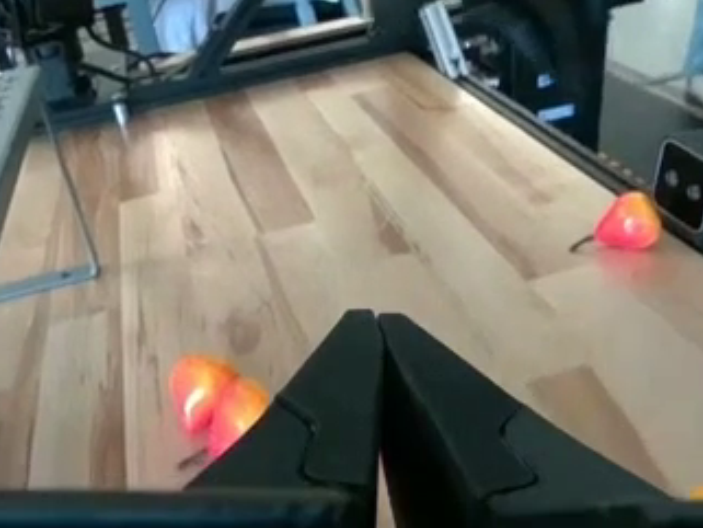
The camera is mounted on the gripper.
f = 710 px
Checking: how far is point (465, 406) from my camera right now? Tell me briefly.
Point (465, 406) has a depth from the camera of 7.6 centimetres.
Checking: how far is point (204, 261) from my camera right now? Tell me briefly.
Point (204, 261) has a depth from the camera of 45.6 centimetres.
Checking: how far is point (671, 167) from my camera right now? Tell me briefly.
Point (671, 167) has a depth from the camera of 41.1 centimetres.
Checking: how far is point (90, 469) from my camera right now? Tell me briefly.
Point (90, 469) has a depth from the camera of 31.6 centimetres.
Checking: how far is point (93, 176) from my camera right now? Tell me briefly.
Point (93, 176) has a depth from the camera of 59.9 centimetres.
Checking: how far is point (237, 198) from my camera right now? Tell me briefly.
Point (237, 198) has a depth from the camera of 52.9 centimetres.
